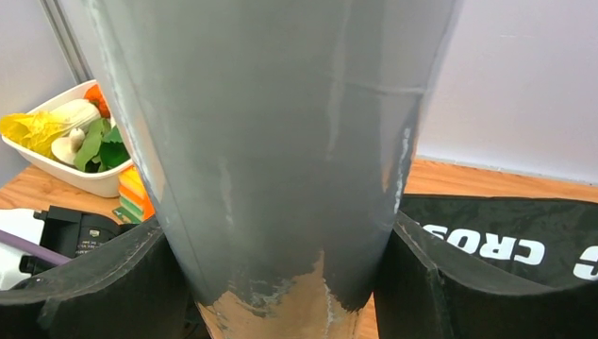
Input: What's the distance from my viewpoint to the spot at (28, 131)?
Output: 772 mm
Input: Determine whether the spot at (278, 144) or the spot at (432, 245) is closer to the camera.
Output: the spot at (278, 144)
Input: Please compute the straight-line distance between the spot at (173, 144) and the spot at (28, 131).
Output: 877 mm
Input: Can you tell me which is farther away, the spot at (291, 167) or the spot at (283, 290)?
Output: the spot at (283, 290)
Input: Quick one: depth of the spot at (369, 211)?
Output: 85 mm
